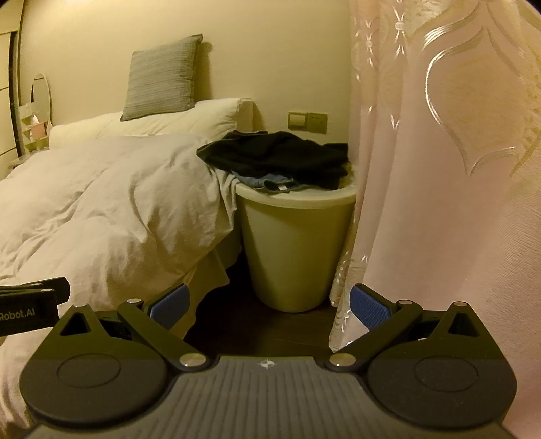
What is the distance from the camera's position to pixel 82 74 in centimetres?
105.2

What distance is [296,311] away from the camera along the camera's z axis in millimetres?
992

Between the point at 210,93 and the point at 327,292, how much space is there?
1050mm

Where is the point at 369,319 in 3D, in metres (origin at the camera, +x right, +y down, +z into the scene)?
(0.046, 0.041, 0.103)

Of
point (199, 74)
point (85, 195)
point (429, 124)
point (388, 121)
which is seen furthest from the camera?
point (199, 74)

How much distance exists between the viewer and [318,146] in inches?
31.58

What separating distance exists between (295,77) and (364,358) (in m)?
1.125

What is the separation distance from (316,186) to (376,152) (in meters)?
0.270

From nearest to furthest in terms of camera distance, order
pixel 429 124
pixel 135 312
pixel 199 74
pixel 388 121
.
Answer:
1. pixel 135 312
2. pixel 429 124
3. pixel 388 121
4. pixel 199 74

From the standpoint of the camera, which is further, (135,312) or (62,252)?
(62,252)

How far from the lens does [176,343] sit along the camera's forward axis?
0.204 ft

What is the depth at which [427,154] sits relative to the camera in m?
0.230

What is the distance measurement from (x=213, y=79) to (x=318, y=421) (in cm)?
124.8

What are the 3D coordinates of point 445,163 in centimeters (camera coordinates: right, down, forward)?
(19.1, -7.1, 21.5)

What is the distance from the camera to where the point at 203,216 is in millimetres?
686

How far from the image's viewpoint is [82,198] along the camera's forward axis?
0.643 m

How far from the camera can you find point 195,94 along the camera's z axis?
41.57 inches

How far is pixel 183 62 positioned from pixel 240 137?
20.86 inches

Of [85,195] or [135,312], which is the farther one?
[85,195]

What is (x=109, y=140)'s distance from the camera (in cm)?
94.8

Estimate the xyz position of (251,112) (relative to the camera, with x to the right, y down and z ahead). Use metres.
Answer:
(-0.080, -0.527, 1.044)

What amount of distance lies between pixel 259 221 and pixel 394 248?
0.506 m

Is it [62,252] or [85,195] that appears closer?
[62,252]
